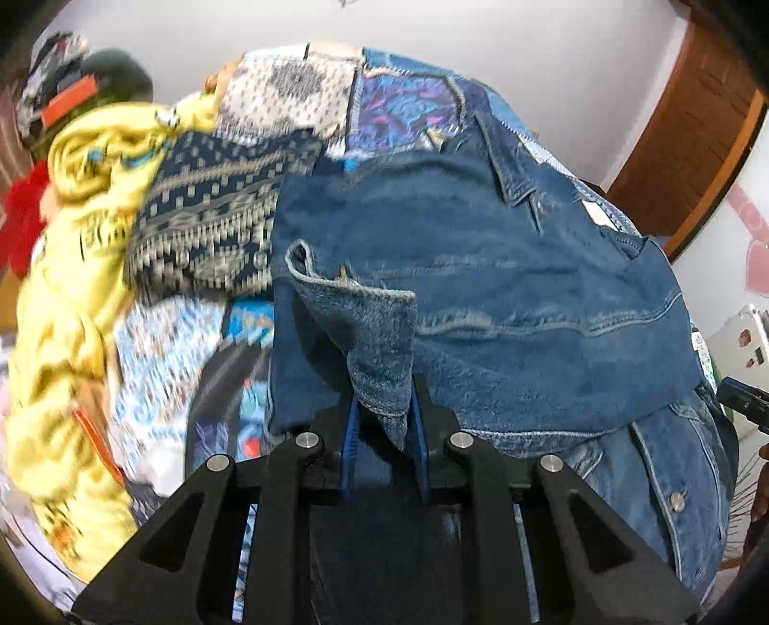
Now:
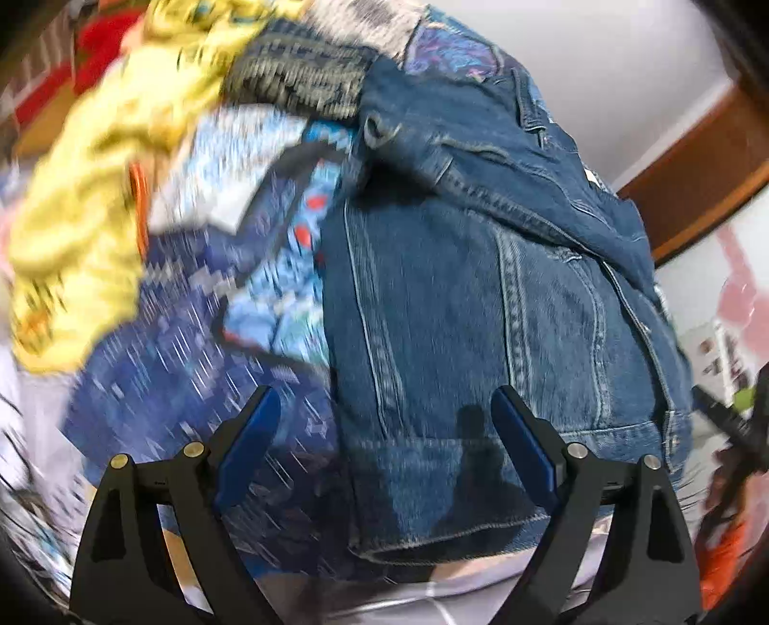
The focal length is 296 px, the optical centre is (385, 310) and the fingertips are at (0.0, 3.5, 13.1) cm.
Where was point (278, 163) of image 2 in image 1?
[199, 399]
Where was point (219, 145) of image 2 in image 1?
[140, 377]
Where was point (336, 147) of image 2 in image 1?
[260, 347]
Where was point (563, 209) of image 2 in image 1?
[580, 371]
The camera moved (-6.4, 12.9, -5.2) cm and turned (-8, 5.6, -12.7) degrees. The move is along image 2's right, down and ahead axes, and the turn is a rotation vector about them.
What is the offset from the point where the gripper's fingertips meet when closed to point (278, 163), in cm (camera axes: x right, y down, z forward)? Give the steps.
Match in image 1: (199, 399)
Lens distortion: too large to triangulate
Depth ≈ 21.2 cm
Right of the camera ≈ -8.9 cm
Down from the camera ≈ -12.2 cm
Offset = (right, down, depth) − fingertips = (-8.9, -12.2, 21.2) − (0.0, 3.5, 13.1) = (-8.9, -15.7, 8.1) cm
Between the fingers? no
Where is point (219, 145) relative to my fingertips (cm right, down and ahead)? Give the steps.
Match in image 1: (140, 377)
Lens distortion: too large to triangulate
Depth ≈ 20.5 cm
Right of the camera ≈ -14.9 cm
Down from the camera ≈ -14.8 cm
Offset = (right, down, depth) − fingertips = (-14.9, -14.8, 20.5) − (0.0, 3.5, 13.1) = (-14.9, -18.3, 7.4) cm
Between the fingers? no
